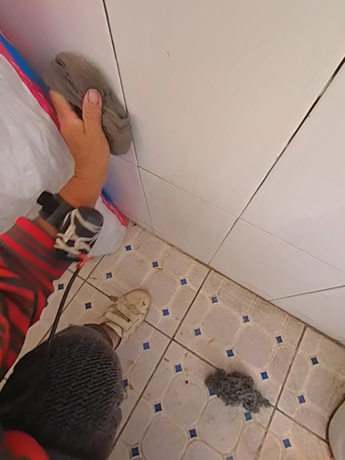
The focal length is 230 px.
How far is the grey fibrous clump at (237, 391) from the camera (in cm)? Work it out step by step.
Edges: (204, 381), (269, 401)
True span ~ 16.5 cm
Span in the image = sqrt((269 - 204)**2 + (401 - 381)**2) = 68 px
Depth = focal length * true span / span in the image = 230 * 16.5 / 68 = 55.8 cm
